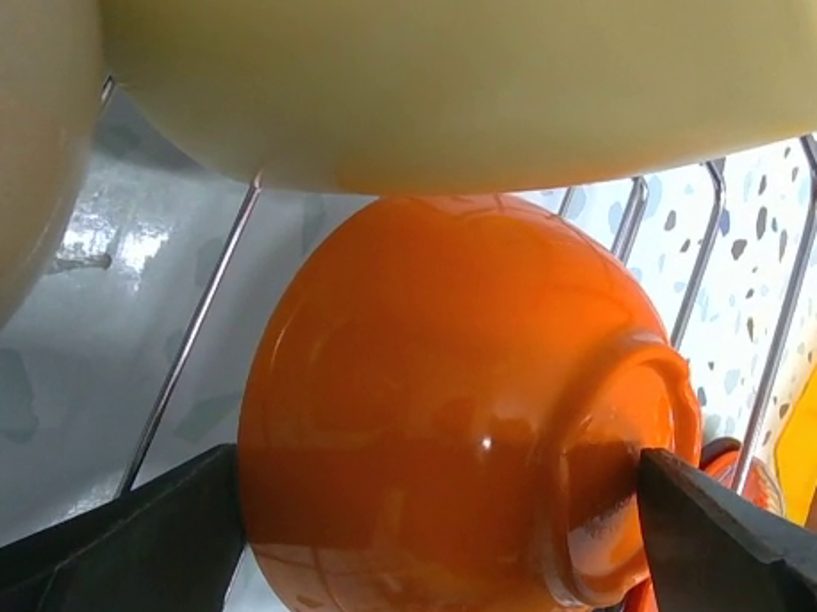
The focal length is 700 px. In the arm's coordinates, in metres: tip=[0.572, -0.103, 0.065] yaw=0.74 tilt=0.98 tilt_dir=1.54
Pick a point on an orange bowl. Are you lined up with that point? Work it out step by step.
Orange bowl: pixel (464, 375)
Spot straight below the gripper: (440, 459)
Offset right in the picture ≈ -0.016 m (measured in the arm's xy plane; from this camera angle, the point appears right of the landing spot)
Offset up in the picture ≈ 0.025 m
Picture right, in the arm's axes = (cos(yaw), sin(yaw)) = (cos(0.74), sin(0.74)) = (0.738, 0.674)
Picture up, in the arm's axes = (-sin(yaw), cos(yaw)) = (-0.674, 0.738)
Move = offset right × picture right + offset up × picture up = -0.016 × (0.738, 0.674) + 0.025 × (-0.674, 0.738) = (-0.029, 0.008) m
New position = tip + move = (0.572, -0.103) + (-0.029, 0.008) = (0.543, -0.095) m
Length of the move = √((-0.029)² + 0.008²) = 0.030 m
Lined up (within 0.02 m)? 0.030 ≥ 0.02, so no
